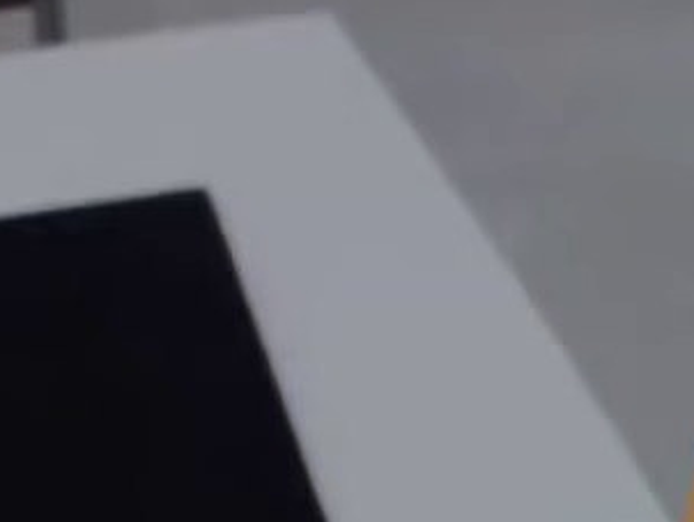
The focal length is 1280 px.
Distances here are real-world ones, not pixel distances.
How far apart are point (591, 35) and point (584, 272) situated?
34.78 inches

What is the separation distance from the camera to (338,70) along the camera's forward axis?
3.508 ft

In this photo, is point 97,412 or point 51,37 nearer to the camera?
point 97,412

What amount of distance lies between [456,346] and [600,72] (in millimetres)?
1996

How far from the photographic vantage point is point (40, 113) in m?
0.998

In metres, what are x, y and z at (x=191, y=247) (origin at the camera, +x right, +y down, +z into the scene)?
(-0.103, -0.009, 0.842)

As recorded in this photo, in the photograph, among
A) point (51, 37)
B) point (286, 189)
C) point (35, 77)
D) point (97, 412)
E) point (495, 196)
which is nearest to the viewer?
point (97, 412)

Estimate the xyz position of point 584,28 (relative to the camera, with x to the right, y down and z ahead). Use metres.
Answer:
(0.555, -0.530, 2.833)

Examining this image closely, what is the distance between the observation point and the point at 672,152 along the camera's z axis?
2.425 m

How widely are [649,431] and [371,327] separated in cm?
112.7

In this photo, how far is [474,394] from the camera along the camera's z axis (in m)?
0.758

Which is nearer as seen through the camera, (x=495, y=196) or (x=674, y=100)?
(x=495, y=196)

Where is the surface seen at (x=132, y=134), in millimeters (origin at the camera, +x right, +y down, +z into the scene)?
(-166, -98, 975)

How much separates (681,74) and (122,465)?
2251 millimetres

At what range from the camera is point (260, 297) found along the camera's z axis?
0.820 m

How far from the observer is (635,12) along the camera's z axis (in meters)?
2.926

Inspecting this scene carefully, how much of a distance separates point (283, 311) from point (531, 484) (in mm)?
205

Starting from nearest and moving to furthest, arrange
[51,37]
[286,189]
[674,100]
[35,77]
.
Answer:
[286,189], [35,77], [51,37], [674,100]

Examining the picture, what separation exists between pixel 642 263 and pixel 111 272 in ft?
4.878

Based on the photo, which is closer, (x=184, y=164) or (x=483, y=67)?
(x=184, y=164)

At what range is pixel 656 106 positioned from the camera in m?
2.563

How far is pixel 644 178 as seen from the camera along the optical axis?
235.5 cm

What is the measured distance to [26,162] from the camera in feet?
3.072
